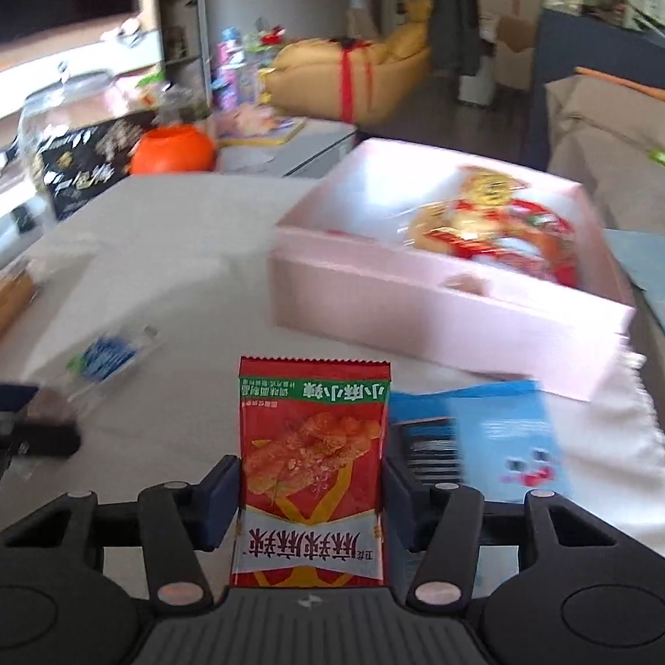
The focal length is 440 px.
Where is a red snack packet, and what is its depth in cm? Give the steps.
Pixel: (314, 420)
Edges: (242, 471), (379, 476)
Size in pixels = sqrt((379 - 242)^2 + (476 - 471)^2) = 137 px
True size ≈ 4.0 cm
Depth = focal length * true size / size in pixels = 440 * 4.0 / 137 = 12.8 cm
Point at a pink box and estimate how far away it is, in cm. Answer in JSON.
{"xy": [354, 285], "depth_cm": 22.7}
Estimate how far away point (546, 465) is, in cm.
17.0
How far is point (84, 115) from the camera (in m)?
0.672
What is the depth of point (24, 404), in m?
0.204
